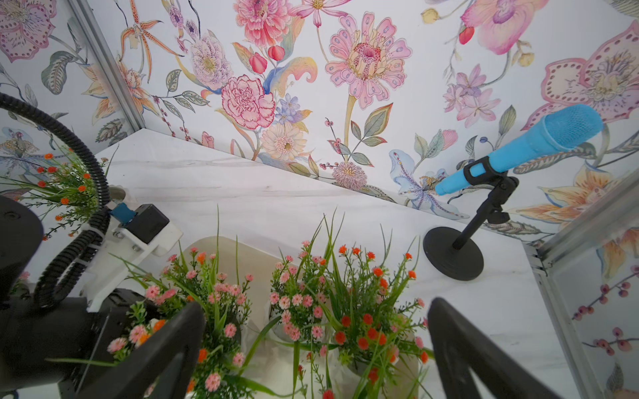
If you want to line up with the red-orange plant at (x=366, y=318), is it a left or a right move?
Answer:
right
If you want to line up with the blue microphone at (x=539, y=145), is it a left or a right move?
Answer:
right
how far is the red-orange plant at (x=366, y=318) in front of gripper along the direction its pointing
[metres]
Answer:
0.083 m
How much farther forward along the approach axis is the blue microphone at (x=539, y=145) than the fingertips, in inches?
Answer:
8.7 in
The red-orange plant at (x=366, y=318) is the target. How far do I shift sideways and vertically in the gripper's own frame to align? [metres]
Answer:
right: 0.053 m, down: 0.116 m
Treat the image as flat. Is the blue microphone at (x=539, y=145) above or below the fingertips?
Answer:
above
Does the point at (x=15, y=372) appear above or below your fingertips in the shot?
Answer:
below
